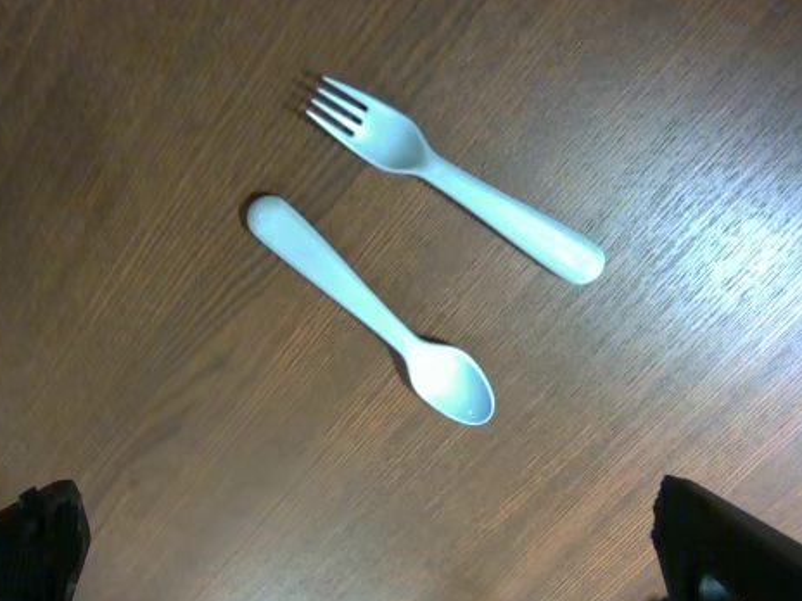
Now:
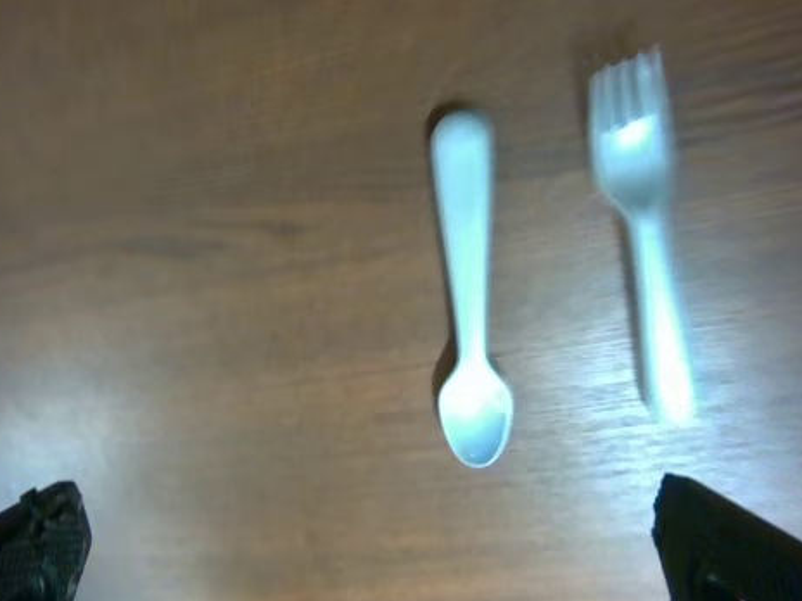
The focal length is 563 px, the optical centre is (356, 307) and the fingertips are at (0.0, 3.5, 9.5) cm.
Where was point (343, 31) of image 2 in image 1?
[145, 215]
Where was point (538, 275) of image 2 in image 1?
[402, 257]
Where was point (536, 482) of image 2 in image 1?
[549, 397]
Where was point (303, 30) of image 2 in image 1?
[122, 235]
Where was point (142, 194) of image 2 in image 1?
[115, 412]
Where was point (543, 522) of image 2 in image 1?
[585, 421]
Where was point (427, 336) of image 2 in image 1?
[371, 356]
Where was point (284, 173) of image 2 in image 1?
[187, 328]
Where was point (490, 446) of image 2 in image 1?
[483, 399]
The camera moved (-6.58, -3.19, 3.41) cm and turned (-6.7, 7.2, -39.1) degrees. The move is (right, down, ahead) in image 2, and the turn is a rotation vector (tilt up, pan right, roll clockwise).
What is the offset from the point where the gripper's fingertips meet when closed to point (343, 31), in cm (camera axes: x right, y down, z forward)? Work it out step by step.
In image 1: (145, 215)
Lens distortion: small
With the camera's turn undone = (145, 215) rotated by (6.7, -7.2, 39.1) degrees = (195, -4)
Parallax in x = 195 - 343 = -148 px
Pixels from centre = 195 - 356 = -161 px
Depth = (focal length * move right - pixels from centre * move ahead) / parallax = (563 * (-6.58) - (-161) * 3.41) / (-148) = (-3704.54 - (-549.01)) / (-148) = -3155.53 / (-148) = 21.3 cm
Right of the camera = (x - centre x) * depth / focal length = (343 - 356) * 21.3 / 563 = -0.5 cm
Down from the camera = (y - centre y) * depth / focal length = (31 - 307) * 21.3 / 563 = -10.4 cm
From the fingertips = (right, down, depth) - fingertips = (-0.5, -10.4, 21.3) - (0.0, 3.5, 9.5) = (-0.5, -13.9, 11.8) cm
Between the fingers? no
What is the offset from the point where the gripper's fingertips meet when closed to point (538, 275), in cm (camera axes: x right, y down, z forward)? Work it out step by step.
In image 1: (402, 257)
Lens distortion: small
With the camera's turn undone = (402, 257) rotated by (6.7, -7.2, 39.1) degrees = (380, 213)
Parallax in x = 380 - 538 = -158 px
Pixels from centre = 380 - 356 = 24 px
Depth = (focal length * move right - pixels from centre * move ahead) / parallax = (563 * (-6.58) - 24 * 3.41) / (-158) = (-3704.54 - 81.84) / (-158) = -3786.38 / (-158) = 24.0 cm
Right of the camera = (x - centre x) * depth / focal length = (538 - 356) * 24.0 / 563 = 7.8 cm
Down from the camera = (y - centre y) * depth / focal length = (275 - 307) * 24.0 / 563 = -1.4 cm
From the fingertips = (right, down, depth) - fingertips = (7.8, -1.4, 24.0) - (0.0, 3.5, 9.5) = (7.8, -4.9, 14.5) cm
Between the fingers? no
